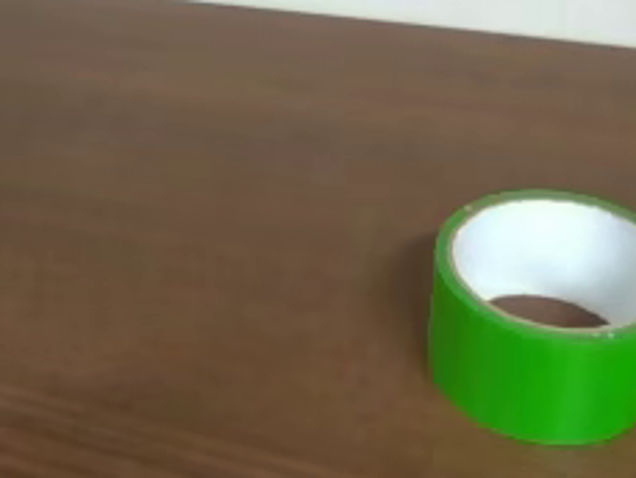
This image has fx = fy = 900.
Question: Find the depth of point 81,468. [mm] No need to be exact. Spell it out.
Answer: three hundred thirteen millimetres

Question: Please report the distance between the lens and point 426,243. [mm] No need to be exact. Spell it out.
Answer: four hundred sixteen millimetres

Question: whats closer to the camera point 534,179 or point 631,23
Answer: point 534,179

